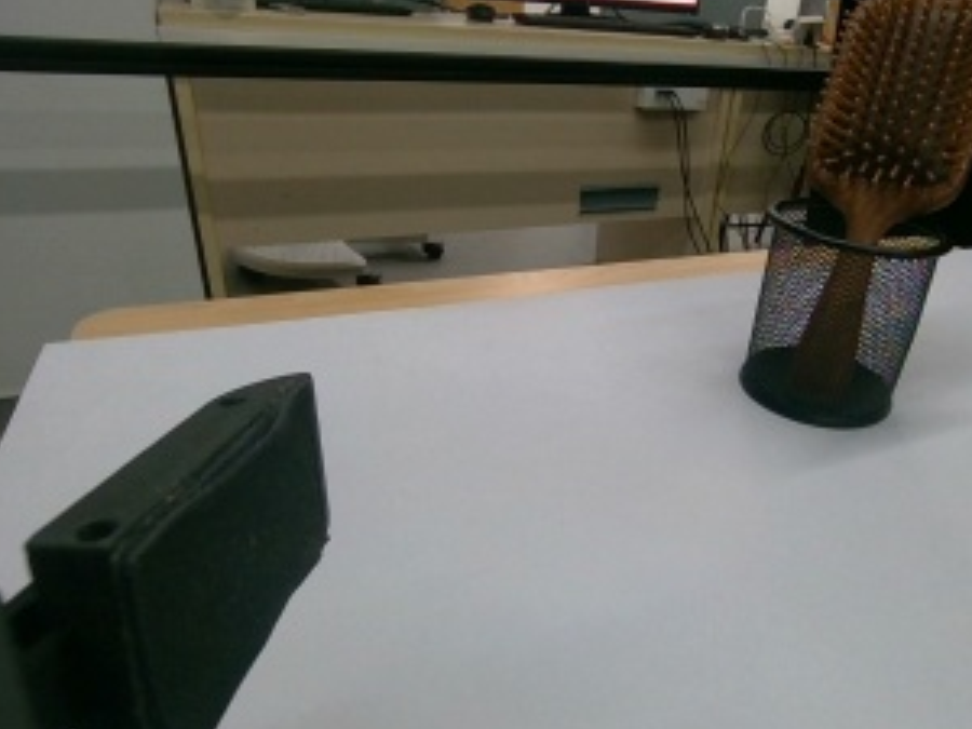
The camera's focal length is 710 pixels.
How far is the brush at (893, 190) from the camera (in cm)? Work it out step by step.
Real size ≈ 7.0 cm
Endpoints: (809, 166), (943, 205)
Apparent size = √((943 − 809)² + (205 − 166)²) = 140 px
Depth = focal length × real size ÷ apparent size = 710 × 7.0 ÷ 140 = 35.5 cm
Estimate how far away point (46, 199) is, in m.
1.167
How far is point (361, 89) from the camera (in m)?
1.332
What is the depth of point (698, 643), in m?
0.233
